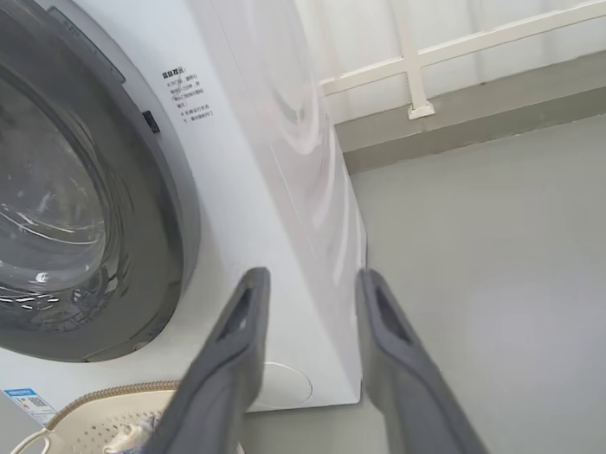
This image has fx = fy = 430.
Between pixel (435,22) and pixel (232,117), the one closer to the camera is pixel (232,117).
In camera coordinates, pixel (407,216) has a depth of 907 mm.
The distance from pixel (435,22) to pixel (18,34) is 990 mm.
